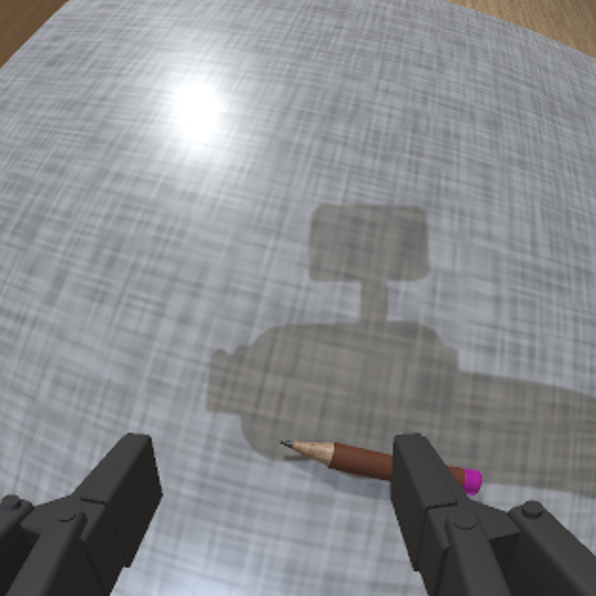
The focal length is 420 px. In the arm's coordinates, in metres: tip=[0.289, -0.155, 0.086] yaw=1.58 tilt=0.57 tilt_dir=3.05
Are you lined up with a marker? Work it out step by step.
Marker: pixel (371, 462)
Spot straight below the gripper: (275, 465)
Error right in the image ≈ 0.047 m
Error up in the image ≈ 0.001 m
Image right, in the arm's axes = (cos(yaw), sin(yaw)) = (cos(1.58), sin(1.58)) = (-0.009, 1.000)
Image up, in the arm's axes = (-sin(yaw), cos(yaw)) = (-1.000, -0.009)
Move = error right × image right + error up × image up = 0.047 × (-0.009, 1.000) + 0.001 × (-1.000, -0.009) = (-0.001, 0.047) m
New position = tip + move = (0.289, -0.155) + (-0.001, 0.047) = (0.288, -0.108) m
Length of the move = √((-0.001)² + 0.047²) = 0.047 m
Lined up (within 0.02 m)? 0.047 ≥ 0.02, so no
